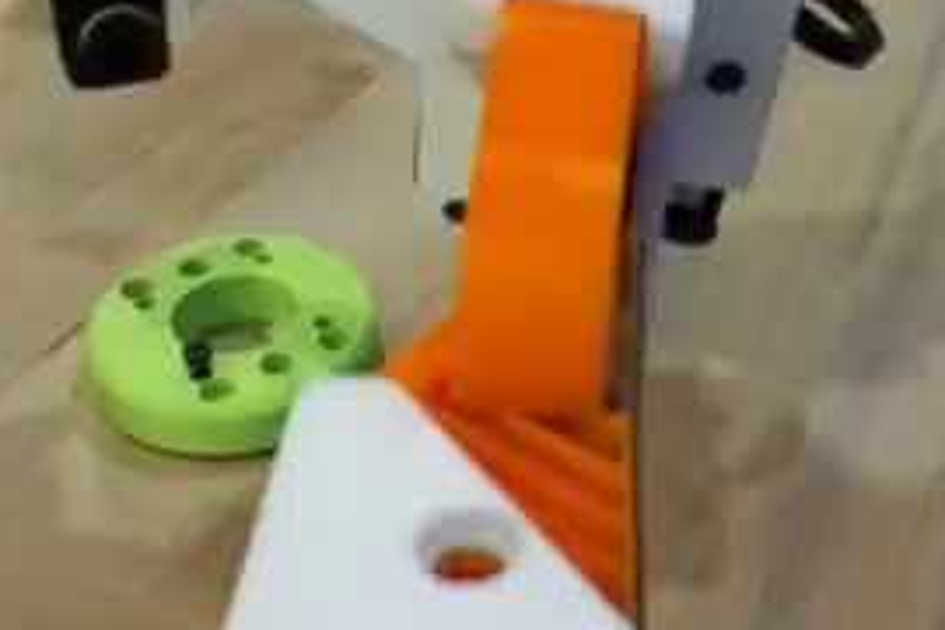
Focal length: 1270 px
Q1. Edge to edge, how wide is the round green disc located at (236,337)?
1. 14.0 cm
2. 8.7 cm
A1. 2. 8.7 cm

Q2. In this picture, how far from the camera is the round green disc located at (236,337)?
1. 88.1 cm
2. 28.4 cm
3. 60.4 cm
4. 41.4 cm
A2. 4. 41.4 cm

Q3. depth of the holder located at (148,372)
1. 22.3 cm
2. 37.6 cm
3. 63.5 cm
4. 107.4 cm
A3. 2. 37.6 cm

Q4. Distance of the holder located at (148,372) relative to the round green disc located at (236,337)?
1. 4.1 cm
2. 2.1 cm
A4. 1. 4.1 cm

